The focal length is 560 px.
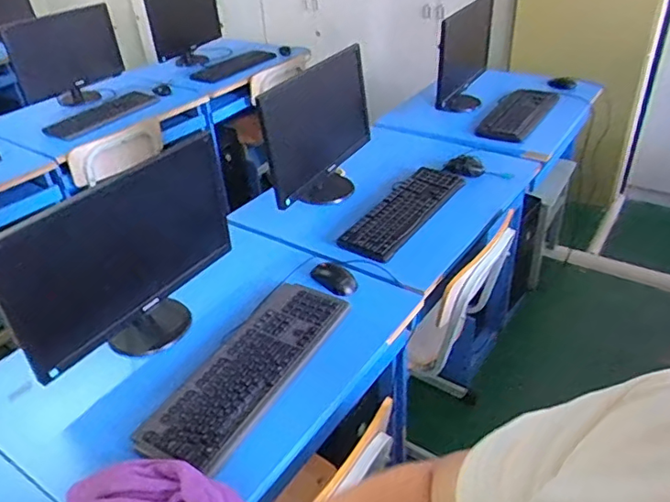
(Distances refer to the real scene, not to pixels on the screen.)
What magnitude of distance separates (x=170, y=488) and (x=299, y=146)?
3.466 feet

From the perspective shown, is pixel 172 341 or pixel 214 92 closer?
pixel 172 341

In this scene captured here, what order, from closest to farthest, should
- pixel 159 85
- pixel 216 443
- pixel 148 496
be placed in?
pixel 148 496, pixel 216 443, pixel 159 85

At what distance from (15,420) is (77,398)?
0.101m

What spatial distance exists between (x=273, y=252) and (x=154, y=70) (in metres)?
1.551

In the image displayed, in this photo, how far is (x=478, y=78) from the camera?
210.7 cm

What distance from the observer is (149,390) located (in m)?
1.047

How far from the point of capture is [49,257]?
2.918 feet

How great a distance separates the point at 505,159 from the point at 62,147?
156.8 centimetres

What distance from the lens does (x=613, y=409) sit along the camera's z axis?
0.938 feet

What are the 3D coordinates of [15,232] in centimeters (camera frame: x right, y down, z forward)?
(-47.6, -2.8, 83.5)

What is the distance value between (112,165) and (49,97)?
682 mm

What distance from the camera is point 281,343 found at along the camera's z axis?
105.2cm

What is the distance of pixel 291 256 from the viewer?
1.315 metres

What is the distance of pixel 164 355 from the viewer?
42.93 inches

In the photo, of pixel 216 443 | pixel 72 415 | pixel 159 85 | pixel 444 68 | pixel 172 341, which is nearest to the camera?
pixel 216 443

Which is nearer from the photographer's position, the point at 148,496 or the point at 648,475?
the point at 648,475

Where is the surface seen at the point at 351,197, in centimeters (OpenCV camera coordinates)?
(4.6, -15.0, 156.3)

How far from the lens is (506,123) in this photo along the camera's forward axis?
198.6 cm

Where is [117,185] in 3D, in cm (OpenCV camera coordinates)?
(-38.2, -11.5, 98.6)

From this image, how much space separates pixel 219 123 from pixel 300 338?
69.30 inches

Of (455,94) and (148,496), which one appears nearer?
(148,496)

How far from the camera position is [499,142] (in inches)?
70.81
